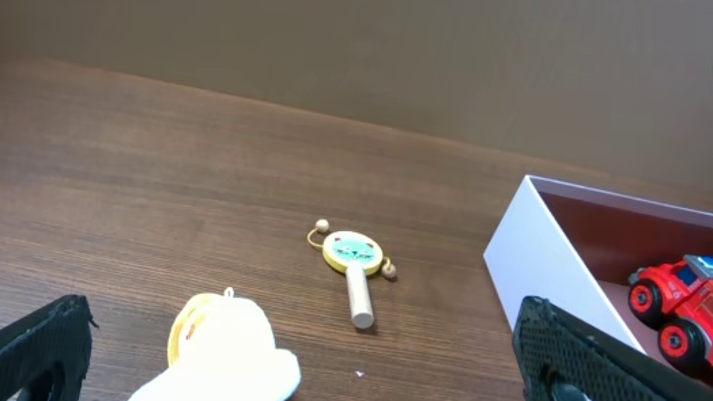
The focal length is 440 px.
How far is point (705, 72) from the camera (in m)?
0.560
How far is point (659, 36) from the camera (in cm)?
54.2
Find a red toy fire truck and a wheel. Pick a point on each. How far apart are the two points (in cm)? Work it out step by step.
Red toy fire truck: pixel (683, 294), depth ≈ 33.8 cm
Wheel: pixel (645, 295), depth ≈ 36.9 cm
Offset in the image plane ≈ 1.2 cm
Depth offset = 36.9 − 33.8 = 3.1 cm
Distance = √(offset in the image plane² + depth offset²) = √(1.2² + 3.1²) = 3.3 cm
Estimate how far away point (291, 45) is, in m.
0.581
